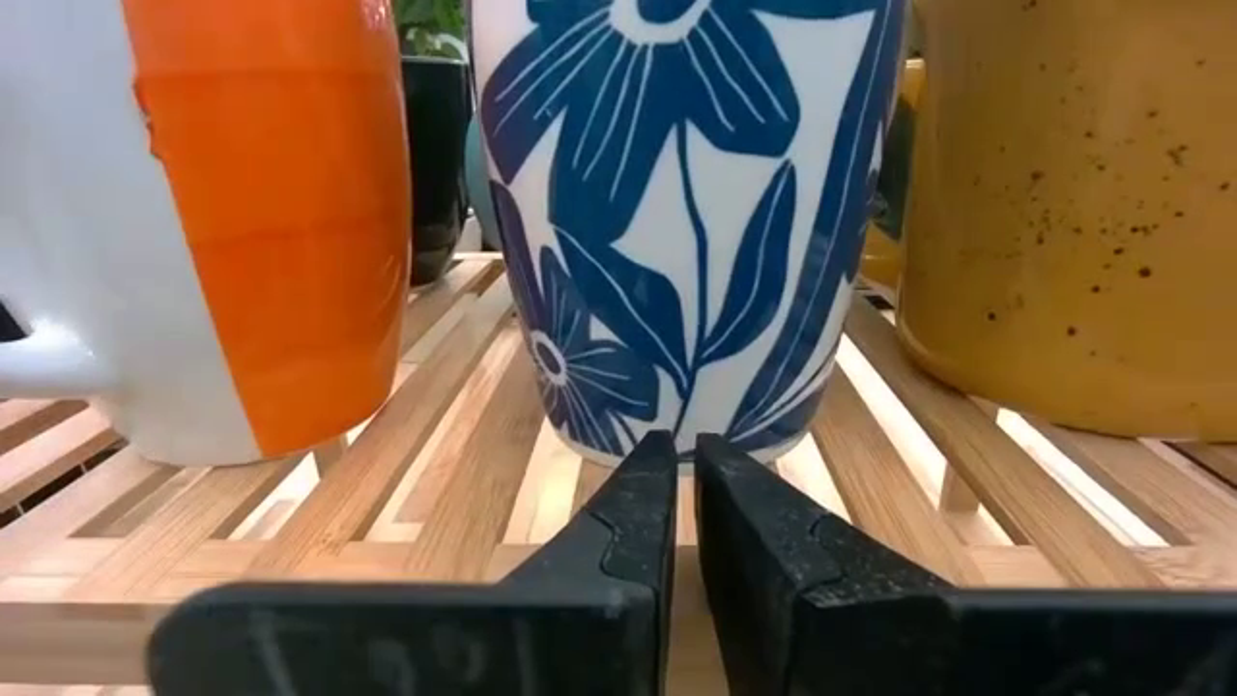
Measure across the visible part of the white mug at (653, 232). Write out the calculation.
Actual size ~ 7.4 cm
Opposite edges: (499, 232), (864, 232)
Size in pixels = 864 - 499 = 365 px
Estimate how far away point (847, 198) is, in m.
0.116
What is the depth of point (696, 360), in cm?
12.6
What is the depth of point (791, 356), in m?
0.130
